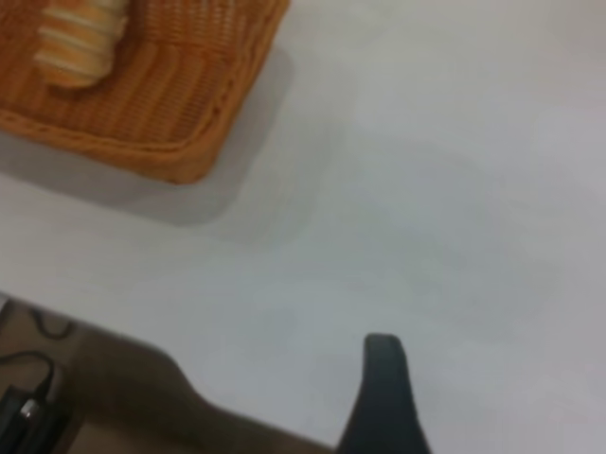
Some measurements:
<question>Give me the difference in range between pixel (x=33, y=427) and pixel (x=308, y=186), the first being farther.</question>
<answer>Seen from the camera, pixel (x=33, y=427) lies further off than pixel (x=308, y=186) by about 67 cm.</answer>
<question>Which is nearer in depth, pixel (x=472, y=299) or pixel (x=222, y=20)?</question>
<answer>Out of pixel (x=472, y=299) and pixel (x=222, y=20), closest to the camera is pixel (x=472, y=299).</answer>
<question>What's the camera depth reading for the basket at (x=180, y=113)?</question>
<answer>The camera depth at the basket at (x=180, y=113) is 48 cm.</answer>
<question>Which has the lower depth value, pixel (x=508, y=117) or pixel (x=331, y=315)?</question>
<answer>The nearer to the camera, of pixel (x=508, y=117) and pixel (x=331, y=315), is pixel (x=331, y=315).</answer>
<question>How far back from the lens is the bread at (x=79, y=43)?</question>
<answer>The bread at (x=79, y=43) lies at roughly 47 cm from the camera.</answer>
